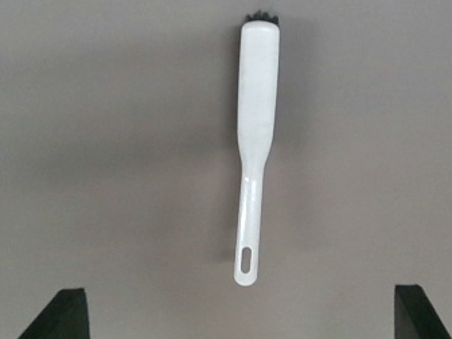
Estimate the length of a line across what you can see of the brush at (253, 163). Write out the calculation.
Physical span ~ 27.9 cm
Endpoints: (247, 286), (261, 21)
Apparent span = sqrt((261 - 247)**2 + (286 - 21)**2) = 265 px
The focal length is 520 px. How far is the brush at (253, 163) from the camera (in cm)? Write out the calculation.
Depth = focal length * physical span / apparent span = 520 * 27.9 / 265 = 54.7 cm
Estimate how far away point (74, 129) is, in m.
0.588
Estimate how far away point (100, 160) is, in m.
0.599
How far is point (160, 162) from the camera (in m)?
0.602
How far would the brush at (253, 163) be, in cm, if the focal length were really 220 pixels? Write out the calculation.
Depth = focal length * physical span / apparent span = 220 * 27.9 / 265 = 23.2 cm
